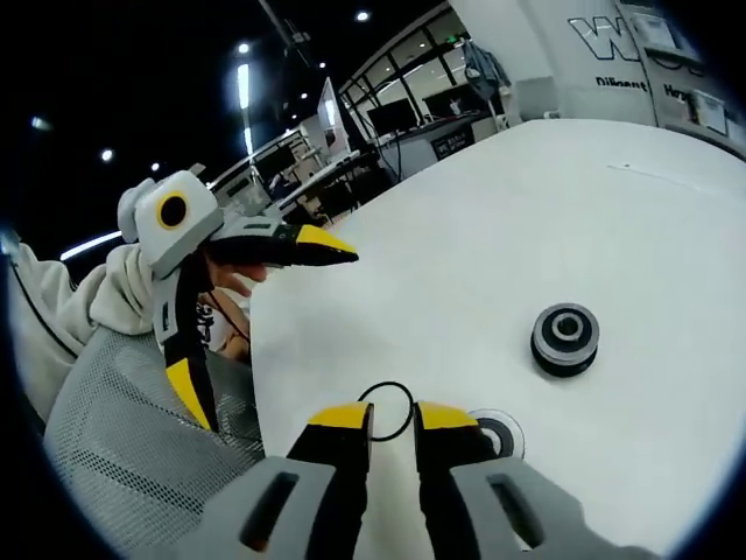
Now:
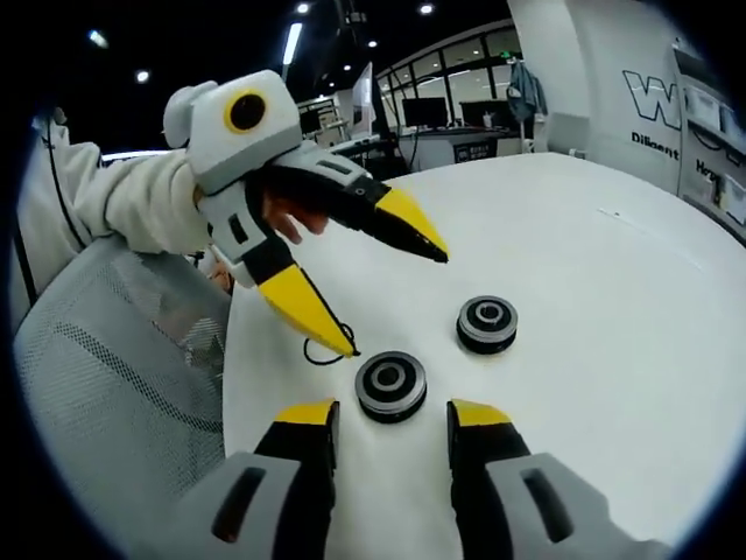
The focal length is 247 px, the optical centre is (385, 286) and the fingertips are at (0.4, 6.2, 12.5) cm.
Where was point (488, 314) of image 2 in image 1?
[567, 329]
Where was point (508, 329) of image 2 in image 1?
[590, 345]
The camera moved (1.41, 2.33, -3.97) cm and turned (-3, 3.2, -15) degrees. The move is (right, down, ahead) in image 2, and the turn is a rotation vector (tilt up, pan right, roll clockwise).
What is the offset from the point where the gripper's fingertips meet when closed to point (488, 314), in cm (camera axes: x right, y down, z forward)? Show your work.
Match in image 1: (567, 329)
Lens distortion: too large to triangulate
Depth by eye ≈ 15.6 cm
Right of the camera ≈ 7.0 cm
Down from the camera ≈ 1.9 cm
From the fingertips = (right, down, depth) − fingertips = (7.0, 1.9, 15.6) − (0.4, 6.2, 12.5) = (6.6, -4.3, 3.1) cm
Between the fingers? no
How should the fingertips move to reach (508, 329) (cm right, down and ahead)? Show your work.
Match in image 1: (590, 345)
Lens distortion: too large to triangulate
Depth by eye ≈ 14.2 cm
Right of the camera ≈ 7.8 cm
Down from the camera ≈ 2.8 cm
From the fingertips = (right, down, depth) − fingertips = (7.8, 2.8, 14.2) − (0.4, 6.2, 12.5) = (7.4, -3.4, 1.7) cm
Between the fingers? no
